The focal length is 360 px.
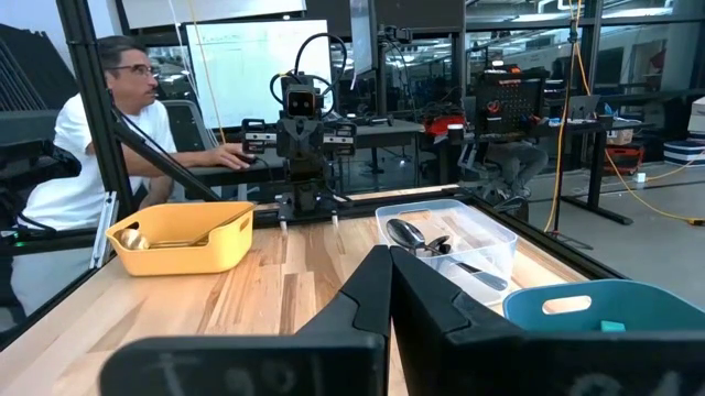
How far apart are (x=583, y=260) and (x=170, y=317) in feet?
1.851

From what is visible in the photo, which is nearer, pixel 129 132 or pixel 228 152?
pixel 129 132

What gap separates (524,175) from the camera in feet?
11.102

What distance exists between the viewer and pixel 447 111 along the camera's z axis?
280.6 cm

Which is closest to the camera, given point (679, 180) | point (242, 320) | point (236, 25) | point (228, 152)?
point (242, 320)

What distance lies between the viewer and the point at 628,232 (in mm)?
2649

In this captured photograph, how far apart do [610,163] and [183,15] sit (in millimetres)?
4202

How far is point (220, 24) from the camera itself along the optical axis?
2575 millimetres

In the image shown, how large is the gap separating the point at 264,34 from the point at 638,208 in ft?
11.255

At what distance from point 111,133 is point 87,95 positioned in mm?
74

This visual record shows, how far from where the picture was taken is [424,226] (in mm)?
704

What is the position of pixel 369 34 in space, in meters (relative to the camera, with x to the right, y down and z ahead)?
(0.033, -0.533, 1.163)

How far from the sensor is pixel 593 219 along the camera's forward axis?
9.614ft

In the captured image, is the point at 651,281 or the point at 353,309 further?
the point at 651,281

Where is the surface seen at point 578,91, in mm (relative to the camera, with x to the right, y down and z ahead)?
(2048, -989, 3309)

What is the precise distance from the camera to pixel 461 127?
8.080 feet

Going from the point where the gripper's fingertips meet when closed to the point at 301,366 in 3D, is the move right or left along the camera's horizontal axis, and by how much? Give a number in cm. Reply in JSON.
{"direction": "left", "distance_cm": 1.6}

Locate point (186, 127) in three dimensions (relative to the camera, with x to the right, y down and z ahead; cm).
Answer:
(-101.4, -41.5, 208.7)

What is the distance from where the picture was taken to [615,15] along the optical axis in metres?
4.175

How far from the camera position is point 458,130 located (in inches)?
96.26

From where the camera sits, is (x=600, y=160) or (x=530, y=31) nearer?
(x=600, y=160)

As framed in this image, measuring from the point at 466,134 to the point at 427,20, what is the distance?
1.579 meters

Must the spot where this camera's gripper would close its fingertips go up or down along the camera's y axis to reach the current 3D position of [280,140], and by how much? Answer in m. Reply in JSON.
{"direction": "up", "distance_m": 0.109}

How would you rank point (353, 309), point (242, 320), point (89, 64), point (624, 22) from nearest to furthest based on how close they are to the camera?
point (353, 309) → point (242, 320) → point (89, 64) → point (624, 22)

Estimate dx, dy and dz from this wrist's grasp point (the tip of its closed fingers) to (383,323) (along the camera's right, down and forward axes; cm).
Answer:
(-0.6, 0.3, -4.7)

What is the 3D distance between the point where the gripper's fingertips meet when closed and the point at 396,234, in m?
0.448

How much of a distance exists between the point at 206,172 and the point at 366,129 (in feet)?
1.742
